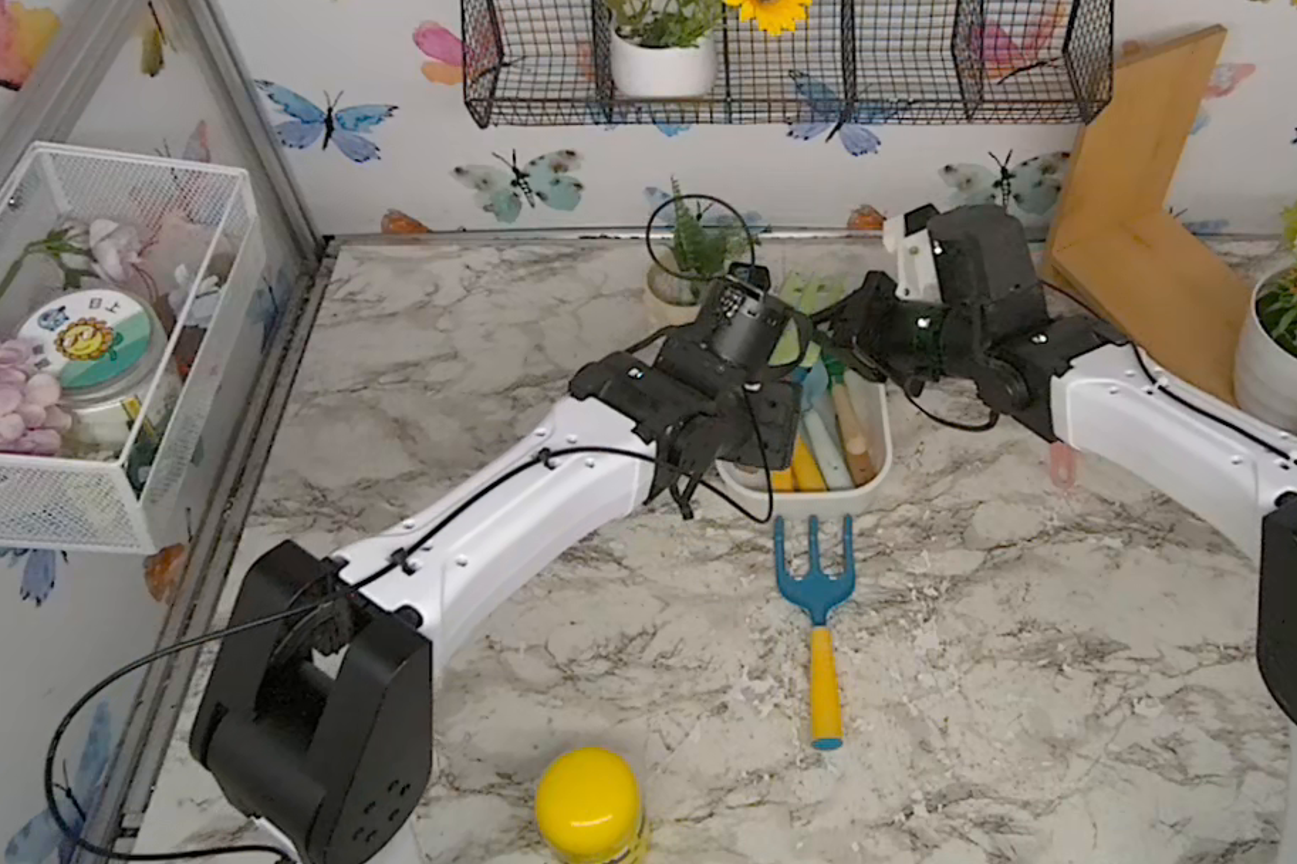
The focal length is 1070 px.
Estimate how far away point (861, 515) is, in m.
1.00
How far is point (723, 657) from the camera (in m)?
0.92
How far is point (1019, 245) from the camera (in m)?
0.72
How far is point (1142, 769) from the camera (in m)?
0.86
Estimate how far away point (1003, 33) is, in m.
1.02
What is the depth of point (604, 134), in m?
1.18
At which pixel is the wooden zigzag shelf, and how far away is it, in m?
(1174, 292), 1.089 m
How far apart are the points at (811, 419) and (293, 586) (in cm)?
62.5
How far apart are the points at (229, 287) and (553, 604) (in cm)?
38.7
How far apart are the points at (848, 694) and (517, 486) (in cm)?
46.3
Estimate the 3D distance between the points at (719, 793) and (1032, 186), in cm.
73.8
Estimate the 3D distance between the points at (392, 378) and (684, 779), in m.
0.52
